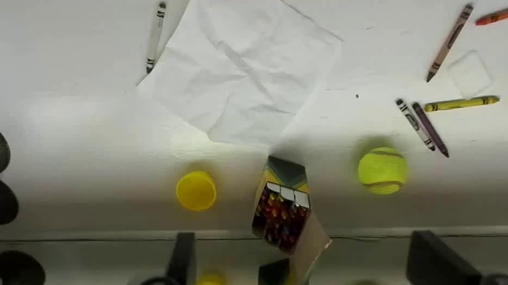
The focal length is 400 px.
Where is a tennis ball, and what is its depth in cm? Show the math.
Position in the image: (382, 170)
Opposite edges: (382, 147), (382, 194)
Size in pixels = 194 - 147 = 47 px
Real size ≈ 6.2 cm
Distance = focal length · real size / size in pixels = 400 · 6.2 / 47 = 52.8 cm
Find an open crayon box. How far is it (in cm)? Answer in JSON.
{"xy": [283, 209], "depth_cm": 49.7}
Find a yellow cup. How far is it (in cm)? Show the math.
Position in the image: (196, 191)
Opposite edges: (175, 191), (216, 191)
Size in pixels = 216 - 175 = 41 px
Real size ≈ 6.1 cm
Distance = focal length · real size / size in pixels = 400 · 6.1 / 41 = 59.5 cm
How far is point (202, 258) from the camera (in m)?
0.67
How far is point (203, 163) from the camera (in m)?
0.60
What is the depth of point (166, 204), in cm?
64.1
